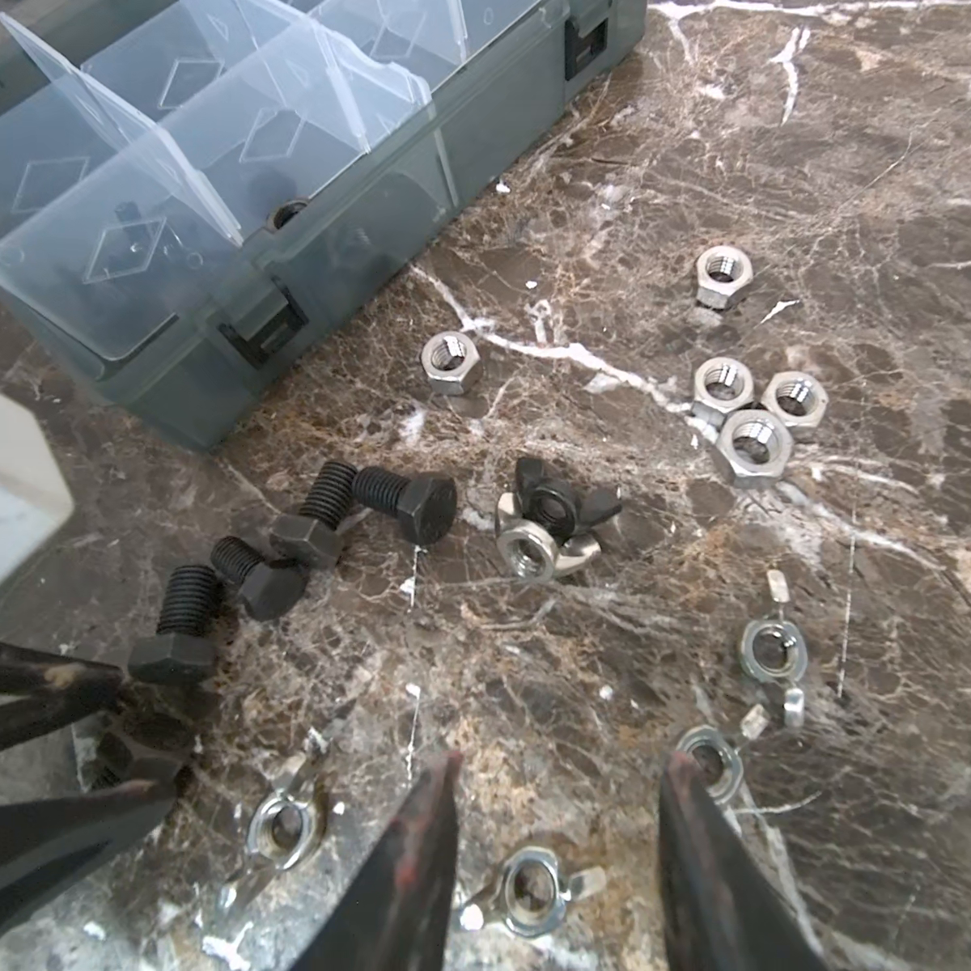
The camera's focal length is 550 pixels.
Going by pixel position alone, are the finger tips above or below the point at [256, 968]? above
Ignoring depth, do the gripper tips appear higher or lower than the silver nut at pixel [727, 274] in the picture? lower
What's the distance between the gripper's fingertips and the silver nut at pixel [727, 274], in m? ~0.196 m
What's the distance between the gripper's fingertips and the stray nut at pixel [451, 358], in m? ~0.165 m
